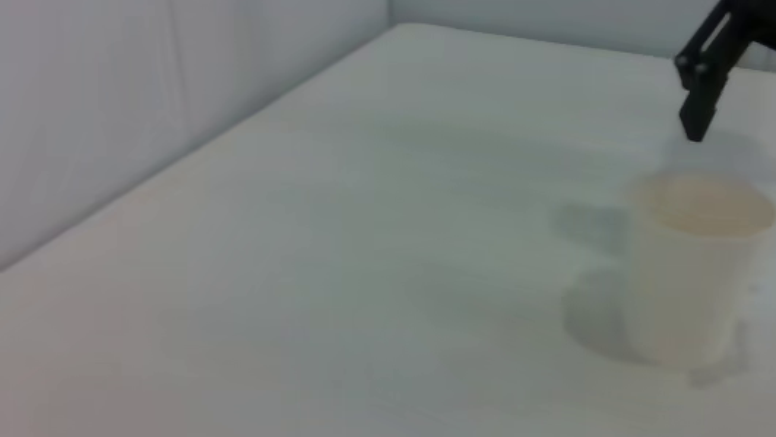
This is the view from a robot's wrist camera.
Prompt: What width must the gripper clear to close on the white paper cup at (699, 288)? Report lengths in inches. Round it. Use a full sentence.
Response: The estimated width of the white paper cup at (699, 288) is 2 inches.

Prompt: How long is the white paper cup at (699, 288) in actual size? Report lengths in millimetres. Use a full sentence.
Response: Judging from the image, the white paper cup at (699, 288) is about 97 millimetres long.

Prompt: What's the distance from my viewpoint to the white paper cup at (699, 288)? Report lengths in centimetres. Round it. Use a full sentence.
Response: Along the camera's viewing axis, the white paper cup at (699, 288) is 41 centimetres out.

